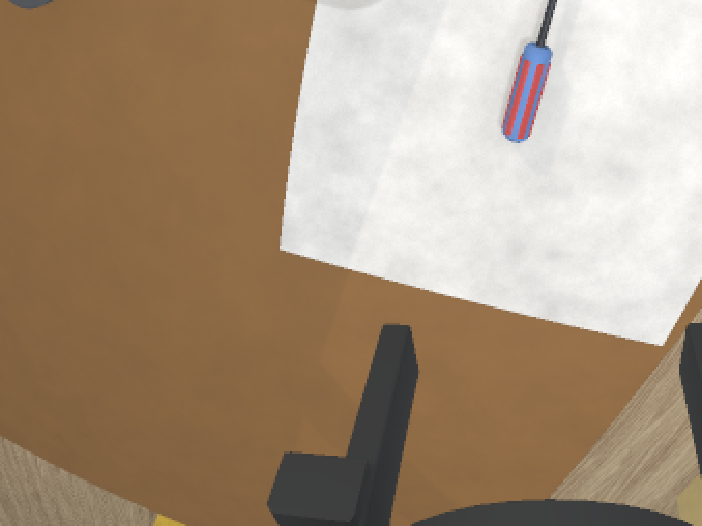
Prompt: distance from camera to the screwdriver at (535, 65) in cm? A rough figure will do.
Response: 39 centimeters

Prompt: Range to the point at (618, 328) in cm? A rough figure will do.
Response: 53 centimeters

Prompt: How far is the point at (611, 199) from where the picture was taken in cm? A rough figure will do.
Response: 46 centimeters

